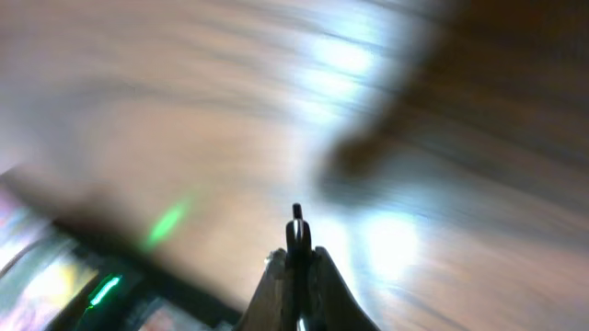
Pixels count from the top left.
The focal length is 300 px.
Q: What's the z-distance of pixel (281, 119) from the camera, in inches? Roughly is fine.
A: Roughly 3 inches from the viewpoint.
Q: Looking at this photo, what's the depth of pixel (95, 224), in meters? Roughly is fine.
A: Roughly 0.25 meters.
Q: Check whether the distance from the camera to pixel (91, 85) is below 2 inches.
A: no
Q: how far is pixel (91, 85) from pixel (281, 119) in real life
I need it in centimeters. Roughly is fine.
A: Looks like 8 centimeters.
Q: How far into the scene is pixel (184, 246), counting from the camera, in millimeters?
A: That's 188 millimeters.
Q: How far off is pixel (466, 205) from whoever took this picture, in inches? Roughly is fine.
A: It's 3 inches away.
